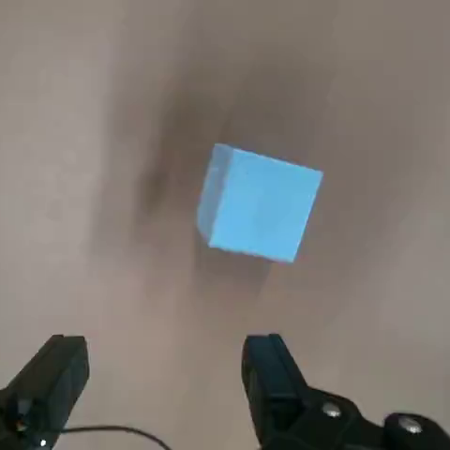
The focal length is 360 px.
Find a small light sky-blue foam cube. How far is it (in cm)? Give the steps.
Pixel: (259, 202)
Edges: (243, 253), (269, 156)
Size in the image = √((269 − 243)² + (253 − 156)²) = 100 px
Actual size ≈ 6.1 cm
Depth = focal length × actual size / size in the image = 360 × 6.1 / 100 = 22.0 cm
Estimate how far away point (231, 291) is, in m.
0.300
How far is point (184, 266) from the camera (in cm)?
28.7
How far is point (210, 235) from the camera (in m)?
0.225
